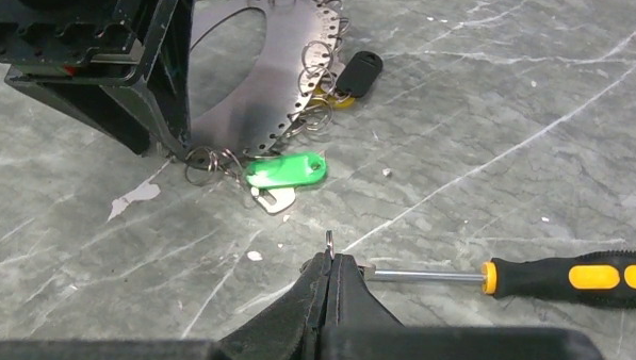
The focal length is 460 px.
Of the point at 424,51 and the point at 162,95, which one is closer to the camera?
the point at 162,95

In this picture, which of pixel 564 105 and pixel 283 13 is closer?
pixel 564 105

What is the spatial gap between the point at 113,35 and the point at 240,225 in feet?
0.39

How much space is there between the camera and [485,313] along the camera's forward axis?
0.782 feet

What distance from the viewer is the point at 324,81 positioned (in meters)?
0.33

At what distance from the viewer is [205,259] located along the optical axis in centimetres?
26.2

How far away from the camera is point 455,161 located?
28.9 cm

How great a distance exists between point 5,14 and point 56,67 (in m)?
0.03

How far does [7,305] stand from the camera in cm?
25.3

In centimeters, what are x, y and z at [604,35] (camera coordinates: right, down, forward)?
(22.0, -11.1, 34.3)

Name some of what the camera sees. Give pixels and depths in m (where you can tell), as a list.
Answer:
- thin metal ring (329, 239)
- orange-and-black screwdriver (586, 276): 0.221 m
- keyring (266, 113)
- black key (360, 72): 0.319 m

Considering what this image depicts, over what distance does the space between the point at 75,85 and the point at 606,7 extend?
0.38 metres

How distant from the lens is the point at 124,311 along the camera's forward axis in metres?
0.25

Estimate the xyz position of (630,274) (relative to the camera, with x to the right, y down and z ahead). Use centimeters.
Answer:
(15.6, 4.7, 21.6)

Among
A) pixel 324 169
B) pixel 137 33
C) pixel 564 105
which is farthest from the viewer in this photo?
pixel 564 105

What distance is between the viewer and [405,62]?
13.16 inches

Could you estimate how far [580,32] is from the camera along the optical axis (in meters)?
0.34

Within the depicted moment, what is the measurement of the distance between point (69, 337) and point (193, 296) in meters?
0.06
